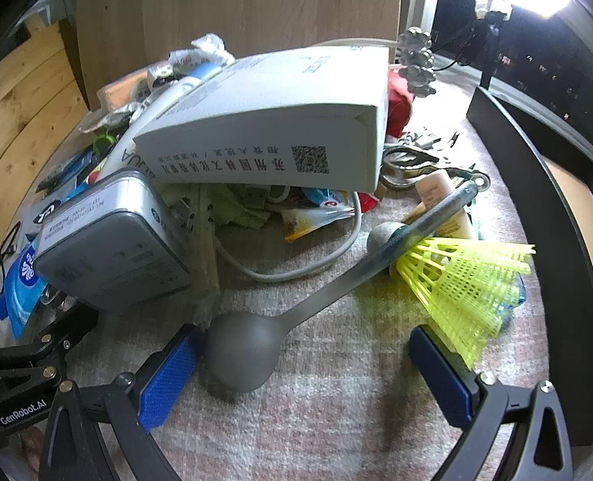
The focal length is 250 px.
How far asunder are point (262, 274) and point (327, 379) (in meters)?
0.06

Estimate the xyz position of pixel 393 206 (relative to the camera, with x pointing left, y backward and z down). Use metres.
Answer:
(-0.056, -0.135, -0.020)

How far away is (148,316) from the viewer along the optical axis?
0.355 feet

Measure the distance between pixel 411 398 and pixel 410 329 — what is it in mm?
32

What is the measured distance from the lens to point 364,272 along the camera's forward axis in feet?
0.29

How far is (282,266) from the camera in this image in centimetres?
11.8

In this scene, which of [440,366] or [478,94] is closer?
[440,366]

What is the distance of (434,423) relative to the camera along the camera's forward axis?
0.07 m

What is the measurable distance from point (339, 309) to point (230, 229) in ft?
0.24

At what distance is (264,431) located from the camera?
0.08m

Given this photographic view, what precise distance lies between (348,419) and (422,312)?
0.06 m

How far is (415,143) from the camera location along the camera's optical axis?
0.17 m

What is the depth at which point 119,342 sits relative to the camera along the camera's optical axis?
0.10 m

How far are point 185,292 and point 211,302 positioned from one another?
0.056ft

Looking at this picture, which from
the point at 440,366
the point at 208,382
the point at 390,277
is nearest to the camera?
the point at 440,366

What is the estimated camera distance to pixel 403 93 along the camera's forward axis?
148 mm

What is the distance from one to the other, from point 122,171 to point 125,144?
0.06 m

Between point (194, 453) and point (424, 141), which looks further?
point (424, 141)

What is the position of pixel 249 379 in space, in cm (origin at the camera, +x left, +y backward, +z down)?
(1.8, -8.1, 5.2)

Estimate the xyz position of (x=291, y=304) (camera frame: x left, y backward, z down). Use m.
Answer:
(0.002, -0.107, 0.028)

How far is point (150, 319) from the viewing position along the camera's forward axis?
0.11 meters

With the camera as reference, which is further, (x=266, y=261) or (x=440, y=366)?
(x=266, y=261)

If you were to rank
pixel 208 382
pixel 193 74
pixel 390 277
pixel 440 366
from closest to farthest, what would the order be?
pixel 440 366 → pixel 208 382 → pixel 390 277 → pixel 193 74
